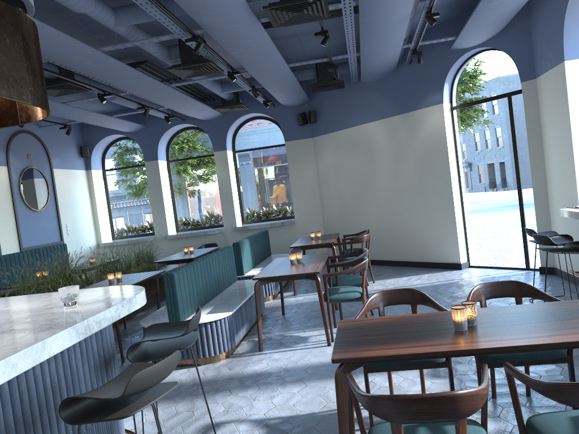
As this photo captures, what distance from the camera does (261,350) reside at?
16.9 ft

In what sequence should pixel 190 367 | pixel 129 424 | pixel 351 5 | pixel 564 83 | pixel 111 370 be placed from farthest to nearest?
pixel 564 83, pixel 351 5, pixel 190 367, pixel 129 424, pixel 111 370

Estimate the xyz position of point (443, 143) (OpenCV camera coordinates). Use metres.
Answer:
(2.47, -1.18, 8.05)

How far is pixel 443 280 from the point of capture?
24.5 ft

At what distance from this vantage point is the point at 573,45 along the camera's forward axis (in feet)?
18.9

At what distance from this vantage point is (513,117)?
726 cm

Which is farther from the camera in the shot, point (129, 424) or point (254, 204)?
point (254, 204)

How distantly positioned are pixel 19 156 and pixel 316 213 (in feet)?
19.2

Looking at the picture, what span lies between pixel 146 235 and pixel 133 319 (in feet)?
15.1

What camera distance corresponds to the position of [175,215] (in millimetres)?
11699

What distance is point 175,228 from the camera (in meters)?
11.7

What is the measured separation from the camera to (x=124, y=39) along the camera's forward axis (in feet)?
22.1

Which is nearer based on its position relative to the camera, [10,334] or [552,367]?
[10,334]

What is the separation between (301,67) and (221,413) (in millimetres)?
7196

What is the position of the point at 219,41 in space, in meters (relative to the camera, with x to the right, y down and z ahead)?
(-0.82, -2.05, 5.86)

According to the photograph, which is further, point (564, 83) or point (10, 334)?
point (564, 83)

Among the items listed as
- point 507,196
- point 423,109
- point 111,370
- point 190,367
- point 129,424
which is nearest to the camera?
point 111,370

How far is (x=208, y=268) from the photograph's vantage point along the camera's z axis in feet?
19.2

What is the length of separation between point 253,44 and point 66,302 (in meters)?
4.18

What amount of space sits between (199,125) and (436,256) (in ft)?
19.0

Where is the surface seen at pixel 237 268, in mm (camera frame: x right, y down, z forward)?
(-767, 759, 7438)

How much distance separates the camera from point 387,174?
29.8ft

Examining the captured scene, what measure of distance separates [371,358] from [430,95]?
662 centimetres
